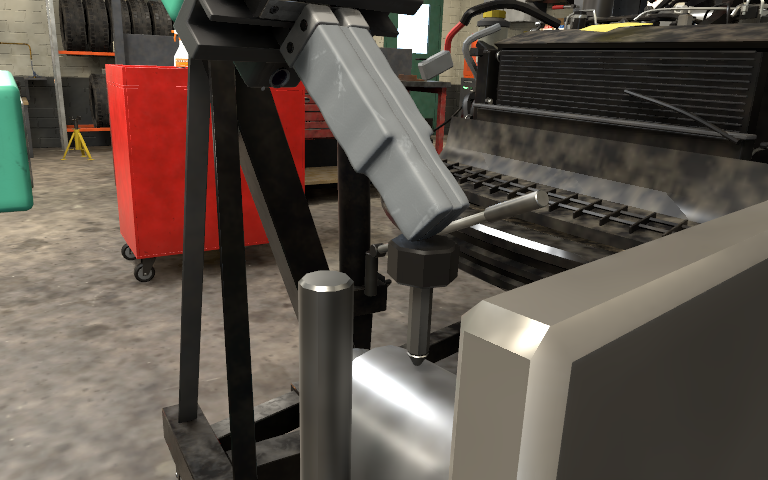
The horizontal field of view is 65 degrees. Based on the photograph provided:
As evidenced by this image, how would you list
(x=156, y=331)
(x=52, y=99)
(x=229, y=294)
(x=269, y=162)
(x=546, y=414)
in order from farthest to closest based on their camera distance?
(x=52, y=99), (x=156, y=331), (x=269, y=162), (x=229, y=294), (x=546, y=414)

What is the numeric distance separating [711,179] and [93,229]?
337.1cm

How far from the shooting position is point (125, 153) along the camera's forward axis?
2.618 m

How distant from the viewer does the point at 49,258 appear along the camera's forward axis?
3039mm

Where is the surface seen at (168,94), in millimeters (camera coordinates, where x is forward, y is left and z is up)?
(2567, 910, 614)

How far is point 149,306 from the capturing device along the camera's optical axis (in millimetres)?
2507

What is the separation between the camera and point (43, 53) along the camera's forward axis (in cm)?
624.6

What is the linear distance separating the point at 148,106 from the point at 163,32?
421.6 centimetres

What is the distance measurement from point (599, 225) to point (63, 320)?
2.071m

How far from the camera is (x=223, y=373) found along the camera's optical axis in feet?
6.555

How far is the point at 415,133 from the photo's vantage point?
0.253m

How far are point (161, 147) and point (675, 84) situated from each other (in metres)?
2.087

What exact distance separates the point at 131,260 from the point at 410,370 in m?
3.064

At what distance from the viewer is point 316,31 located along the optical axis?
25.7 centimetres

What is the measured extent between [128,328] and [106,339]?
106 mm

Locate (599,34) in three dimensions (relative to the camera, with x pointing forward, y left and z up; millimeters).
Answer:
(1398, -496, 473)

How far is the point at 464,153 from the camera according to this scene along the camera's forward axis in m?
1.661

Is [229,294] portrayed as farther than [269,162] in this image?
No

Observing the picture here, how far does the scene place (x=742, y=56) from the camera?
1070 mm

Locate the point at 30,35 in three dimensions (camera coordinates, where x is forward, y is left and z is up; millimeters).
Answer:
(6150, 3575, 2068)

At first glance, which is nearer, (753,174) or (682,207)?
(753,174)

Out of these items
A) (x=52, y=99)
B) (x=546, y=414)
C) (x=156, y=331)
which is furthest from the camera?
(x=52, y=99)

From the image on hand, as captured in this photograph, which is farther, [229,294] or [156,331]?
[156,331]
